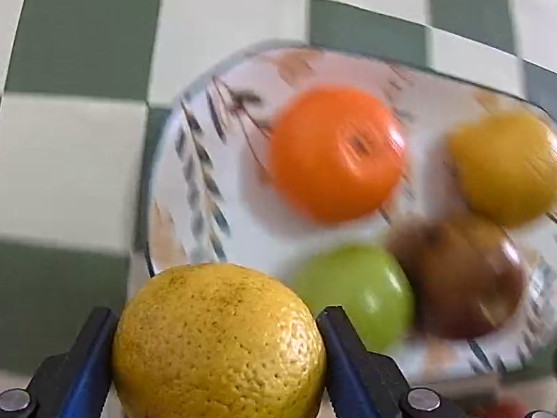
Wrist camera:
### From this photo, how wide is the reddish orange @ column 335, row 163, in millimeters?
Just about 56 mm.

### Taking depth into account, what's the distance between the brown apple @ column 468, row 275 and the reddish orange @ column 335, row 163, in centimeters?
7.6 cm

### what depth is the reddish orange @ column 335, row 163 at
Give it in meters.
That's 0.163 m.

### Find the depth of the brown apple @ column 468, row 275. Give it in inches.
About 6.3 in.

